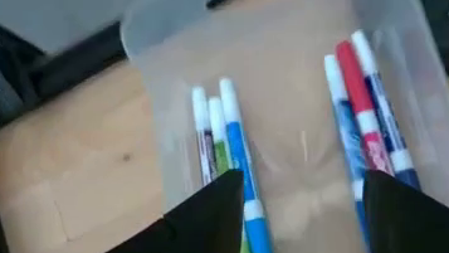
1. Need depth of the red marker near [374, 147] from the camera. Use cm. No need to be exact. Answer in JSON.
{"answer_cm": 22}
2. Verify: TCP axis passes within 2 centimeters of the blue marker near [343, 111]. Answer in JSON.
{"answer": false}
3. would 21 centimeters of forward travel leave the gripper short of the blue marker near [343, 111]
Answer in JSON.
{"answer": false}
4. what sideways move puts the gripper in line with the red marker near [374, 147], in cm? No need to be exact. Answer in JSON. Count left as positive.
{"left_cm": -5}
